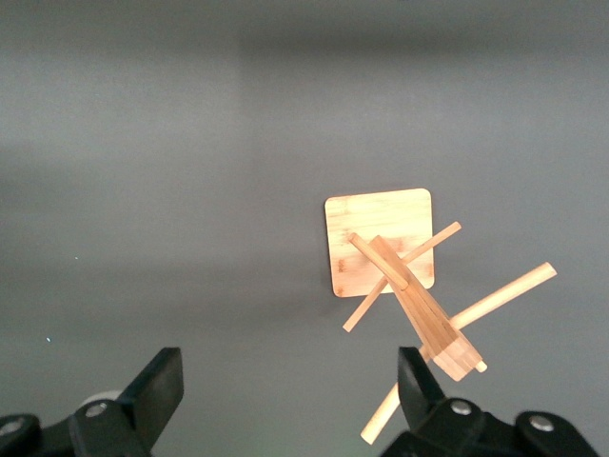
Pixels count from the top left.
> What depth does the camera see the spot at pixel x=397, y=218 at? Use a full sentence.
From the lens, the spot at pixel x=397, y=218 is about 56.3 cm away.
> Give me the difference in range between the spot at pixel x=208, y=328 and the spot at pixel x=142, y=17, the first being farther. Use a full sentence.
Relative to the spot at pixel x=142, y=17, the spot at pixel x=208, y=328 is further back by 8.7 cm.
> Find the depth of the wooden rack @ x=404, y=287. Use a full sentence.
The range from the camera to the wooden rack @ x=404, y=287 is 35.4 cm.
> I'm wondering how far the spot at pixel x=108, y=422 is from the spot at pixel x=150, y=47. Use a full sentence.
The actual distance between the spot at pixel x=150, y=47 and the spot at pixel x=108, y=422 is close to 56.6 cm.
> From the camera's viewpoint, is the spot at pixel x=319, y=27 closer in than the spot at pixel x=503, y=321?
yes
